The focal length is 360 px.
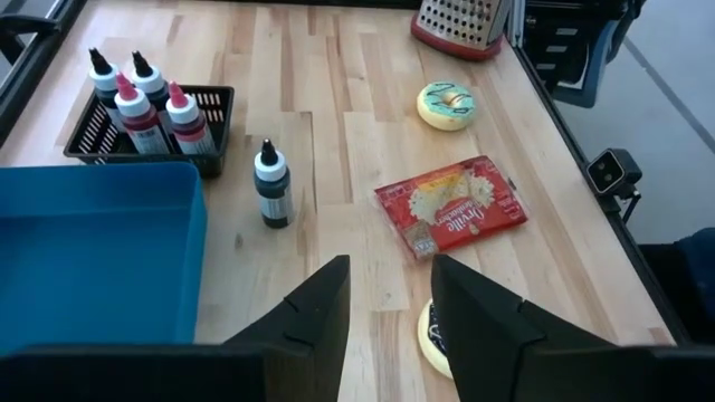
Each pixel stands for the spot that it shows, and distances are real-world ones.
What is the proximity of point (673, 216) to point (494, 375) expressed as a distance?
205.5 centimetres

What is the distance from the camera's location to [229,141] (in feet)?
1.504

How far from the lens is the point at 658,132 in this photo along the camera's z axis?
1916mm

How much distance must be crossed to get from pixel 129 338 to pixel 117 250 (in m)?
0.094

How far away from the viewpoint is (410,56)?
0.600 m

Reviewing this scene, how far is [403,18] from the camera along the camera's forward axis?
2.175ft

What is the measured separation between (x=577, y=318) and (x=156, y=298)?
0.421m

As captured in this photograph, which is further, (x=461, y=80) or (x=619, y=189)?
(x=461, y=80)

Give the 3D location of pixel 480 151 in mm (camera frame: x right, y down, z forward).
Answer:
(164, -72, 493)

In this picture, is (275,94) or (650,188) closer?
(275,94)

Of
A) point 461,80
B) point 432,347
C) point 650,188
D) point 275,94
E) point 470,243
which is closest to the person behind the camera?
point 432,347

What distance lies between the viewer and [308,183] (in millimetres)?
434

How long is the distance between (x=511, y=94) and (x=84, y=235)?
598 millimetres

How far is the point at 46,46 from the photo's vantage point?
19.62 inches

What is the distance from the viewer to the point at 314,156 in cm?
45.9

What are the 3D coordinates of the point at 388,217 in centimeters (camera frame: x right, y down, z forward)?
(3.2, 1.5, 41.2)

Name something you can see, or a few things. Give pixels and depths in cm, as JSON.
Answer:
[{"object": "green-iced donut", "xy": [446, 105], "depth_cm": 49.8}, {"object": "packet", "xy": [454, 209], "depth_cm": 41.6}]

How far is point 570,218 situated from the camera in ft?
1.456
